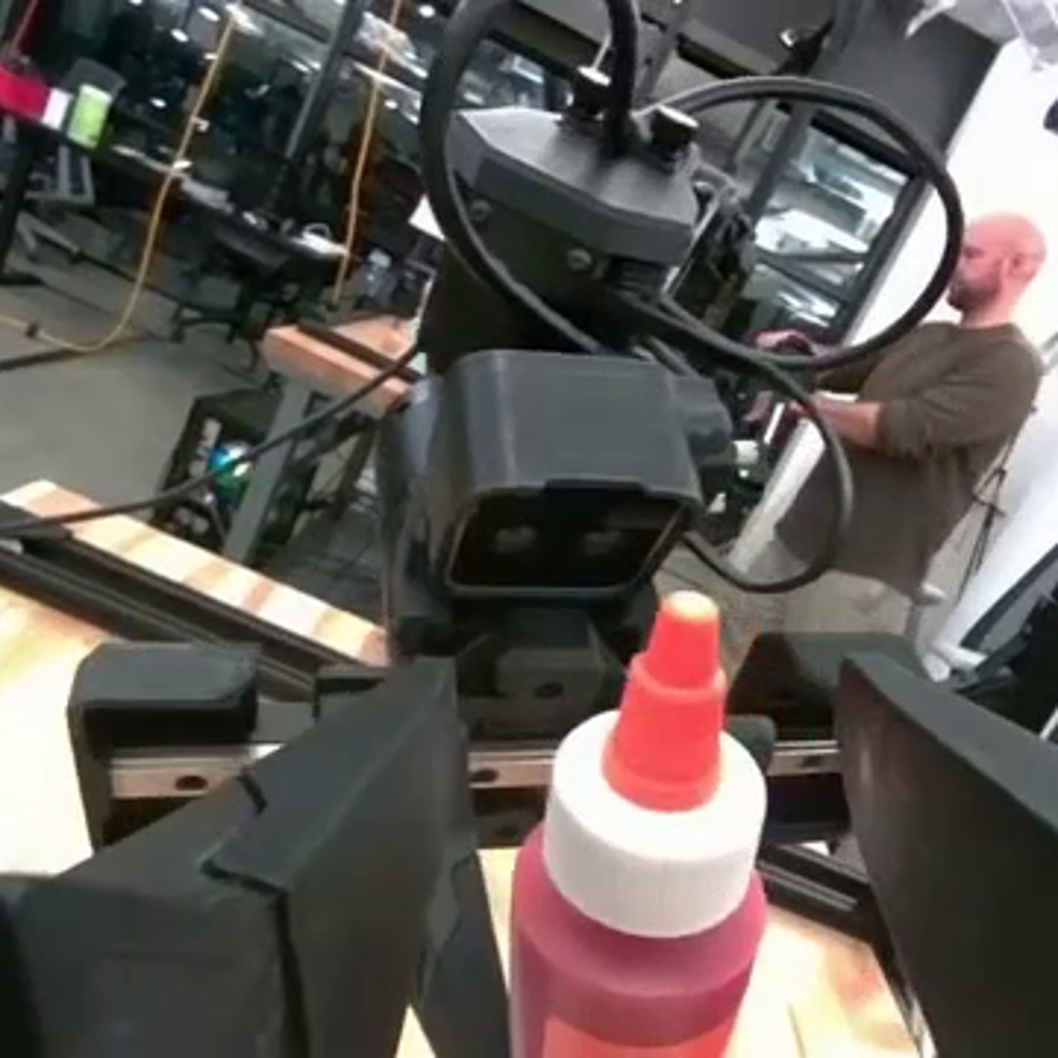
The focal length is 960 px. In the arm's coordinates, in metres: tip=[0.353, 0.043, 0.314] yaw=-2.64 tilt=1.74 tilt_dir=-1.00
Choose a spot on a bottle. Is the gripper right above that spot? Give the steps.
Bottle: at (639, 853)
Going straight down, the gripper lands at: (656, 703)
Error right in the picture ≈ 0.004 m
Error up in the picture ≈ -0.007 m
Picture right, in the arm's axes = (cos(yaw), sin(yaw)) = (cos(-2.64), sin(-2.64)) = (-0.877, -0.481)
Picture up, in the arm's axes = (-sin(yaw), cos(yaw)) = (0.481, -0.877)
Move = error right × picture right + error up × picture up = 0.004 × (-0.877, -0.481) + (-0.007) × (0.481, -0.877) = (-0.007, 0.004) m
New position = tip + move = (0.353, 0.043) + (-0.007, 0.004) = (0.346, 0.047) m
Length of the move = √((-0.007)² + 0.004²) = 0.008 m
Lined up (within 0.02 m)? 0.008 < 0.02, so yes
